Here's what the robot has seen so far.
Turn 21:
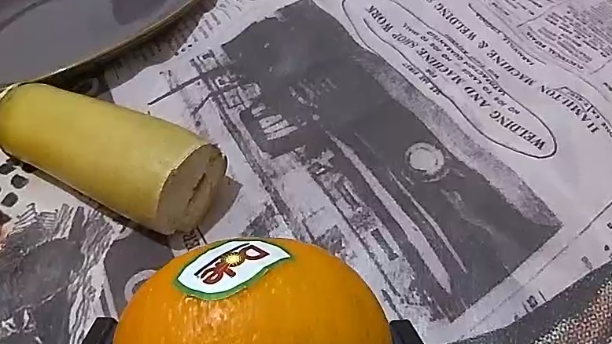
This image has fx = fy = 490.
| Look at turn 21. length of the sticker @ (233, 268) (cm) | 2.0 |
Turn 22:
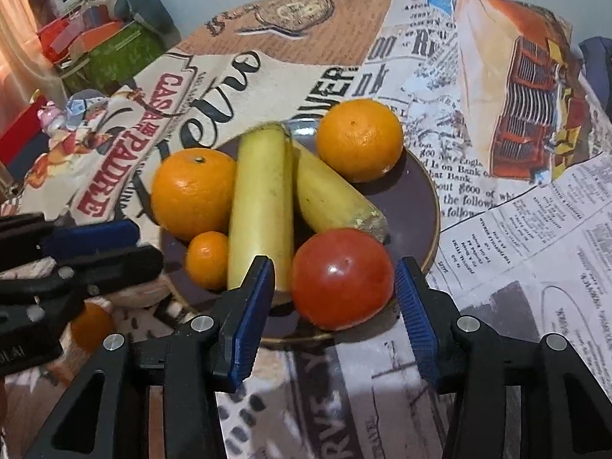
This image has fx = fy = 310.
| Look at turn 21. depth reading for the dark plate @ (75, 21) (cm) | 28.4 |
